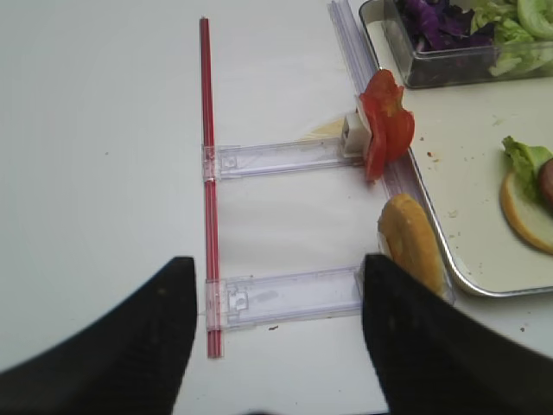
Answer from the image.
What is the distance between the camera and the point at x=322, y=210 (millimeters)? A rough figure will do.
375 mm
How far is the point at x=340, y=24 from me, looking through this camera (millimeters)? A rough figure will do.
518 mm
Find the depth of the point at x=344, y=87. Answer in millimeters. A rough figure will do.
459 mm
Is the point at x=329, y=379 less than 400 mm away from where the picture was taken?
yes
closest to cam between the point at x=416, y=392 and the point at x=257, y=316?
the point at x=416, y=392
Checking: how far is the point at x=51, y=166 from my camera right now (millimeters)? A rough figure will do.
409 mm
